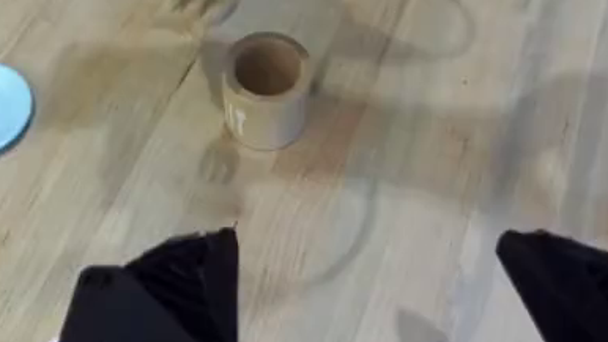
Operator: From where this photo was taken, how far away is the point at (407, 152)? (in meters) A rough figure will do. Number only.
Robot: 0.42
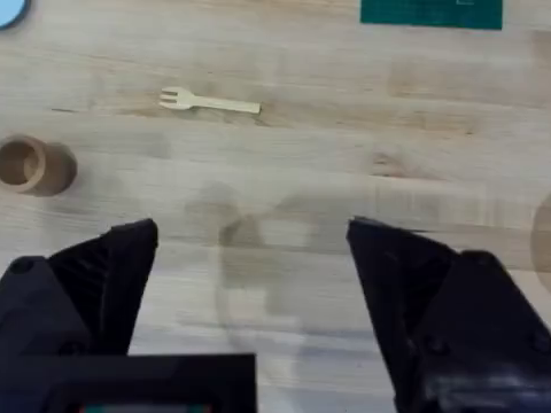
Operator: From where this photo was taken, how far away is the point at (459, 215)? (in meters) A rough figure will do. Number only.
Robot: 0.49
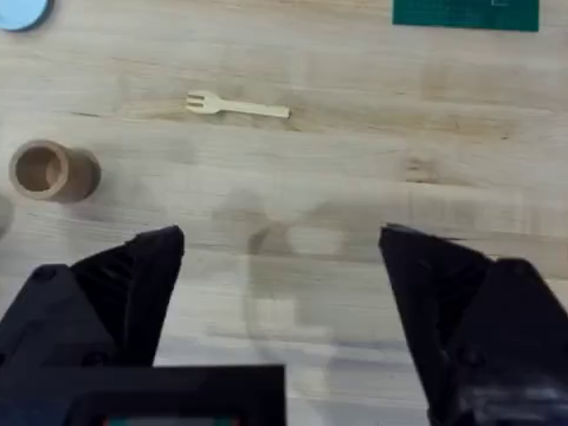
Operator: From where this photo was taken, how far away is the point at (349, 27)? (in meters) A rough figure will do. Number only.
Robot: 0.48
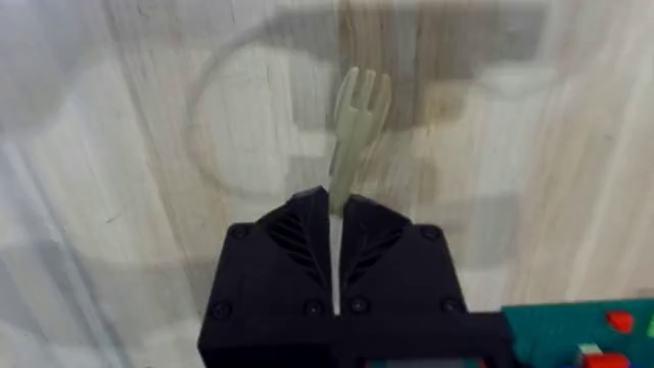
Operator: From where this photo was taken, how far away is the point at (553, 162)? (in meters) A rough figure will do. Number only.
Robot: 0.26
